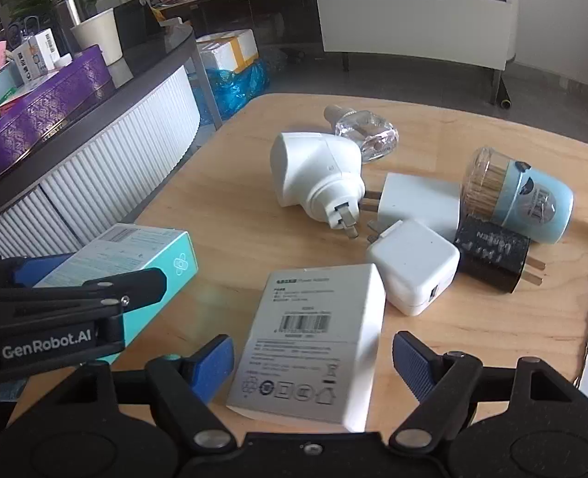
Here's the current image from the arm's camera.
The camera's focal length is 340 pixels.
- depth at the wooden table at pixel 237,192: 274 millimeters
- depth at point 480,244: 173 millimeters
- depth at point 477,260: 170 millimeters
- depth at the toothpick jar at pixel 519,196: 170 millimeters
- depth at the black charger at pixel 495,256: 166 millimeters
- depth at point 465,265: 177 millimeters
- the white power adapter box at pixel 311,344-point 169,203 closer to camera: the white power adapter box at pixel 311,344
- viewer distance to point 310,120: 332 millimeters
